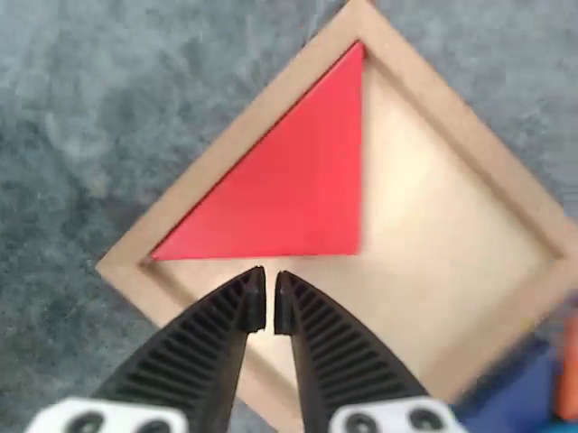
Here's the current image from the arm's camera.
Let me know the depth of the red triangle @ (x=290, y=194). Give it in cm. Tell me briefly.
Roughly 13.7 centimeters from the viewpoint.
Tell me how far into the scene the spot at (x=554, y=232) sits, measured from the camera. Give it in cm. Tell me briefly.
Its depth is about 13.8 centimeters.
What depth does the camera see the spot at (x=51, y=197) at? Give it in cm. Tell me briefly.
Close to 13.9 centimeters.
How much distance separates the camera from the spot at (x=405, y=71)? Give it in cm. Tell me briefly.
Roughly 13.1 centimeters from the viewpoint.
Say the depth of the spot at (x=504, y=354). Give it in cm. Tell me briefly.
15.0 centimeters.
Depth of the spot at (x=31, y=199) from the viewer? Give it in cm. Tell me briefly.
Roughly 13.9 centimeters.
